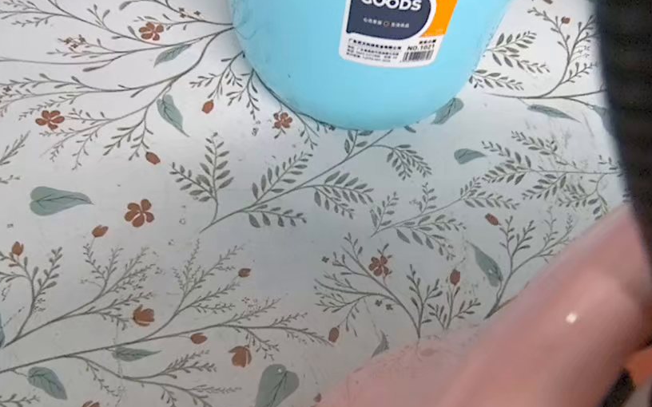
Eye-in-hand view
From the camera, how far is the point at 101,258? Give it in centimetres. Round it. 30 cm
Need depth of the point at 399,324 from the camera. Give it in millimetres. 302 mm
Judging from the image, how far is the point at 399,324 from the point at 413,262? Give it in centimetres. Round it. 4 cm
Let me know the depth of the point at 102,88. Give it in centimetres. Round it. 36 cm
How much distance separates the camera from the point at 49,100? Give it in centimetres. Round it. 35 cm
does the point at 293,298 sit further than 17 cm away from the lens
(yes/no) yes
